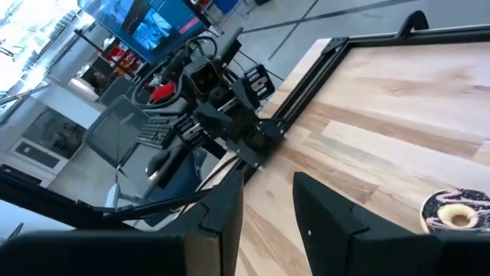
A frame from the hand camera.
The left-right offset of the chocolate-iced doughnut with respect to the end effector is 249 mm right.
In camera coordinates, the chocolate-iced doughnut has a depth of 307 mm.
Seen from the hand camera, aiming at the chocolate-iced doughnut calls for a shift down.
